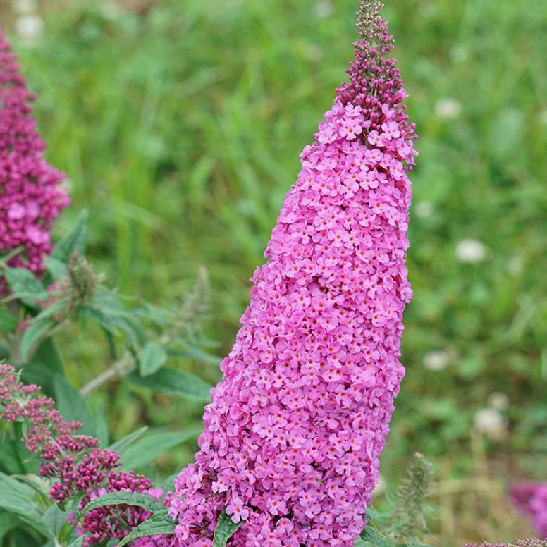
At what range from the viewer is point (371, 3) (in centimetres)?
135

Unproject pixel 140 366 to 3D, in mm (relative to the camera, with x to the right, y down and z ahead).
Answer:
(-251, 175, 2024)

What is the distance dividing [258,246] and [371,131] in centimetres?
269

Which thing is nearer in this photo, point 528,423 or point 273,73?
point 528,423

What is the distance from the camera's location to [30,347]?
199 cm

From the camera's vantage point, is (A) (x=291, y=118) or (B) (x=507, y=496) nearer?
(B) (x=507, y=496)

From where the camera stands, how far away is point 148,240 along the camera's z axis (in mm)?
4121

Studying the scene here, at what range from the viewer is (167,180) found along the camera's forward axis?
4.39m

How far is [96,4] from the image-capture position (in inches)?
202

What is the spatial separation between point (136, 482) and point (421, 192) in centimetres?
281

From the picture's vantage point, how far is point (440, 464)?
3.63 metres

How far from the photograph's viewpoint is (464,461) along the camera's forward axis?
3598 millimetres

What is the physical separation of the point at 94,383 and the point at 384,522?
739 millimetres

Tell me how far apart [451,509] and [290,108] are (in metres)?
1.90

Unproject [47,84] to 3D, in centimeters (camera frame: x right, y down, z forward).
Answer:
(-95, -80, 453)

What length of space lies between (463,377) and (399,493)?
222 cm

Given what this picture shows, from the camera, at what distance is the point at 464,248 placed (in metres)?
3.92

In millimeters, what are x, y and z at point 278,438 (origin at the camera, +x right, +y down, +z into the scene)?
(6, 202, 1314)

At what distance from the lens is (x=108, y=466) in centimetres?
149

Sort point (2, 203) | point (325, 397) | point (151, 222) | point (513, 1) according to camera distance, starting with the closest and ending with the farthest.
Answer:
point (325, 397), point (2, 203), point (151, 222), point (513, 1)

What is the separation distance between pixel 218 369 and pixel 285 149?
46.1 inches

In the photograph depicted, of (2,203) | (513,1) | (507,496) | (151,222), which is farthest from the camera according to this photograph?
(513,1)

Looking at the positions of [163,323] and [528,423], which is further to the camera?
[528,423]
